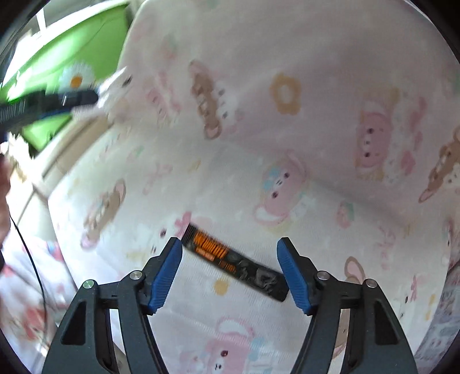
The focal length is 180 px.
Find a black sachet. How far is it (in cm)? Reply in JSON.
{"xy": [234, 262], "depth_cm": 13.7}
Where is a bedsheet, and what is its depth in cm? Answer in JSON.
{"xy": [331, 144], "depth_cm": 12.4}
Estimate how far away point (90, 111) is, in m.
0.118
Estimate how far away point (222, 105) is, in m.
0.165
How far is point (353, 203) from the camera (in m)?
0.149
